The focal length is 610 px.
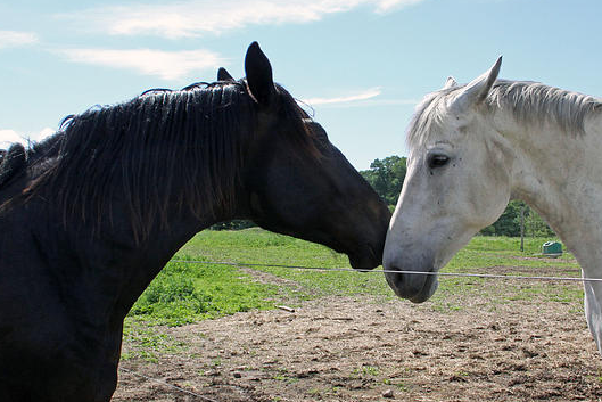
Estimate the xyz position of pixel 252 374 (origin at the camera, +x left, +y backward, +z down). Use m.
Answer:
(0.55, -6.79, 1.93)

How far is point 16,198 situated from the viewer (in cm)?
206

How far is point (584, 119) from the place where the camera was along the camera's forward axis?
8.76 feet

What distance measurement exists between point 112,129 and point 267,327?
7670 mm

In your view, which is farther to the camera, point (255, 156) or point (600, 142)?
point (600, 142)

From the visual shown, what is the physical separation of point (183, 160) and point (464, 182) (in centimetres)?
120

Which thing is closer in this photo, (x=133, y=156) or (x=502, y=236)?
(x=133, y=156)

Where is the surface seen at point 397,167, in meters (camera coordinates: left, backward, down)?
(-8.99, -56.89, -3.03)

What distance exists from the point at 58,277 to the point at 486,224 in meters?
1.80

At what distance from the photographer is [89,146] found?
2.13m

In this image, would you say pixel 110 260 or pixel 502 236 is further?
pixel 502 236

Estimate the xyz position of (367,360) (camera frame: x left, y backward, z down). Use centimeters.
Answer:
(-80, -735, 193)

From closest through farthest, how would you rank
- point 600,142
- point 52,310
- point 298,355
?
point 52,310 → point 600,142 → point 298,355

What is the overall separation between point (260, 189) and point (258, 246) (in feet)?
85.7

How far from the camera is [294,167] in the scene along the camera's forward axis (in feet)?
7.09

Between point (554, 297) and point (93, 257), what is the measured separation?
11.7 meters

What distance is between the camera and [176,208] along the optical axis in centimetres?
213

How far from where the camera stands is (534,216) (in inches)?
1506

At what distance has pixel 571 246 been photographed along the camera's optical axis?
2.74 m

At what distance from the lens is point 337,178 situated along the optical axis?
2196 mm

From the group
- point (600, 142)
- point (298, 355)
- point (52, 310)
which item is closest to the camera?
point (52, 310)

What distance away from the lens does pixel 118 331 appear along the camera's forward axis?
212 centimetres

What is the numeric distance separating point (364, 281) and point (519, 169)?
12813 mm
